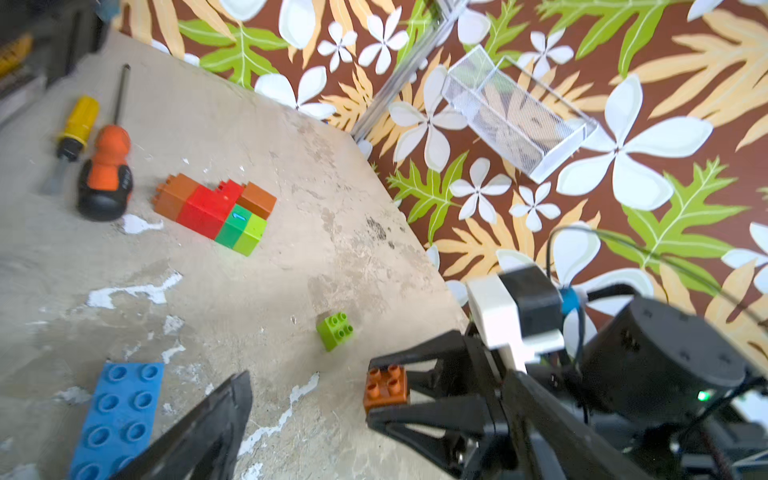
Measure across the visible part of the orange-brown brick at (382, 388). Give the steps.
Real size ≈ 3.1 cm
Endpoints: (365, 391), (406, 384)
Size in the image = √((406 - 365)² + (391 - 384)²) = 42 px
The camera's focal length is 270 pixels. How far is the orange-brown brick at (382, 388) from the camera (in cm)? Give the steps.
Depth = focal length × real size / size in the image = 270 × 3.1 / 42 = 19.9 cm
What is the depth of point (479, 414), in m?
0.173
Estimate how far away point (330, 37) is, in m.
0.597
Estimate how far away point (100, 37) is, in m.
0.316
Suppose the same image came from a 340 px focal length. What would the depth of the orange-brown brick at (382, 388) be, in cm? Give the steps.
Depth = focal length × real size / size in the image = 340 × 3.1 / 42 = 25.1 cm
